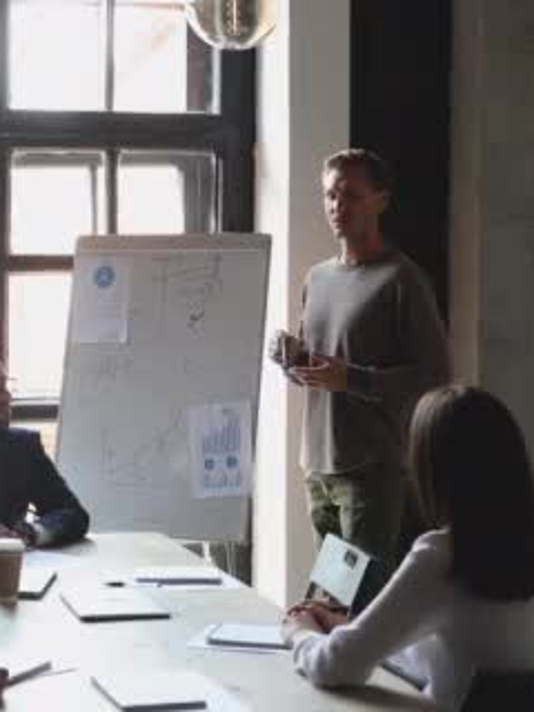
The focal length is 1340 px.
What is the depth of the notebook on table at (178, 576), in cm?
283.6
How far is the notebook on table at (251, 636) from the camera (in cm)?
228.7
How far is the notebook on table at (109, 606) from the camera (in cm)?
253.7
